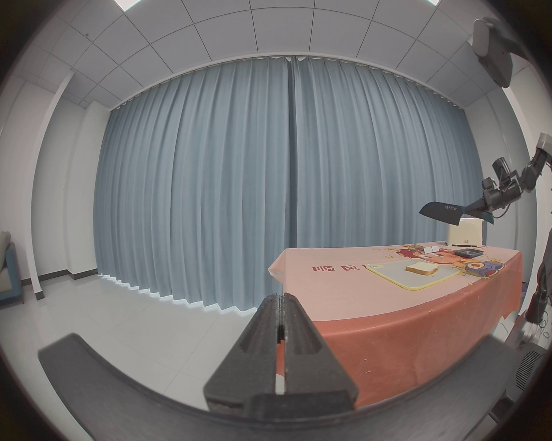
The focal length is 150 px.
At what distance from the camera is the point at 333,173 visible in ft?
3.98

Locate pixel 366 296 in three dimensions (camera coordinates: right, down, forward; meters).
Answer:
(0.175, 0.148, 0.244)

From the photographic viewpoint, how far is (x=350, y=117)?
3.899 feet

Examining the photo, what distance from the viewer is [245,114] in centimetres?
122.6

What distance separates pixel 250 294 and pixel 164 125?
2.08 metres

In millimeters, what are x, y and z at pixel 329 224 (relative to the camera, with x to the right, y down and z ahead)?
(452, 38, 1227)

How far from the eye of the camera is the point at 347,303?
23.3 centimetres

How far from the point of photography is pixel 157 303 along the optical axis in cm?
122.6

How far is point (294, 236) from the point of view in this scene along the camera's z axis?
1.22 metres

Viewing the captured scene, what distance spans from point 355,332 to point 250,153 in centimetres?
137.1

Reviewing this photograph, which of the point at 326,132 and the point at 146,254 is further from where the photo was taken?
the point at 146,254

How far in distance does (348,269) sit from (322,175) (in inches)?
37.86

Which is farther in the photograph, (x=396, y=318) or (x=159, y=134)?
(x=159, y=134)

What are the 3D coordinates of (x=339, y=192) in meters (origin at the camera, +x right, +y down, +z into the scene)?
(0.539, -0.244, 1.216)

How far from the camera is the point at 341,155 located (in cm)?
119.4

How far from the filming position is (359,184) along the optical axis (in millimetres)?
1196

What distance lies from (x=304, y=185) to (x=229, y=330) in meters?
1.36

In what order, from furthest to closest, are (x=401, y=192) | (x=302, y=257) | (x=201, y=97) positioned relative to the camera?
(x=201, y=97) → (x=401, y=192) → (x=302, y=257)

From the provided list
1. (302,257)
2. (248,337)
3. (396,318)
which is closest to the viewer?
(248,337)

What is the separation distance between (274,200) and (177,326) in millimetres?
1387

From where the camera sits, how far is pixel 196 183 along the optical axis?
130.2cm

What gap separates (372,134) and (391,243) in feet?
3.48

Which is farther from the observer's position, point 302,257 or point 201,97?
point 201,97
